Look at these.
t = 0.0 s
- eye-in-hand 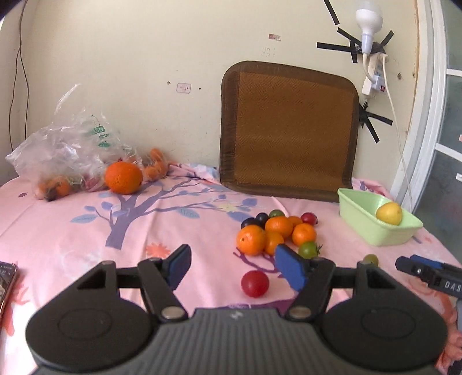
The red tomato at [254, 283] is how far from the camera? about 20.3 centimeters
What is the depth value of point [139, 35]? about 37.1 centimeters
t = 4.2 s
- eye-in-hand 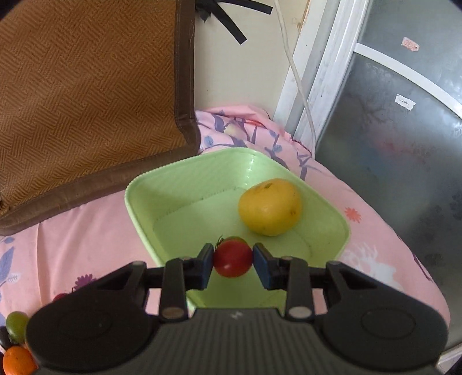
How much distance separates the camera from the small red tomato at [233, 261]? about 13.9 centimeters
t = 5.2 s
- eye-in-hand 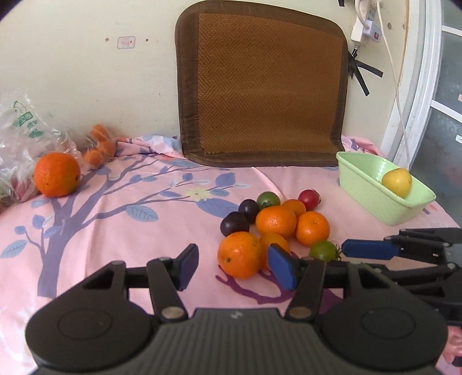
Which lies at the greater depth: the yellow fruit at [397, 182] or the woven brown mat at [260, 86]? the woven brown mat
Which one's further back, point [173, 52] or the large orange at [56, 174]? point [173, 52]
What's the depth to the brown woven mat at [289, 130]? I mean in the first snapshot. about 51.2 centimeters
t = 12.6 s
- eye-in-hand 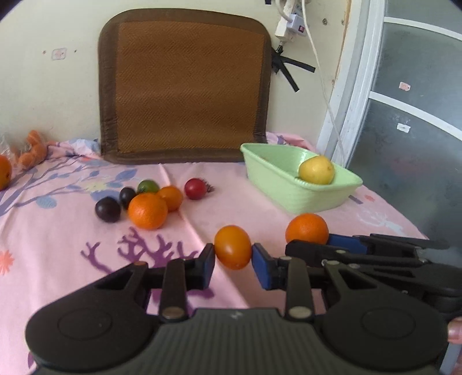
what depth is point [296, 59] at about 48.0 centimeters
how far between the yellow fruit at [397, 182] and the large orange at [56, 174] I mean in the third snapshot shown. about 52.1 centimeters
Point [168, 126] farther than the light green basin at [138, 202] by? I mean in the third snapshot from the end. about 13.5 centimeters
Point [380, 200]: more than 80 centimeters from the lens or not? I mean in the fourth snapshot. no
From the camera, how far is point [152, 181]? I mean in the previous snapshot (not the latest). about 28.8 centimeters
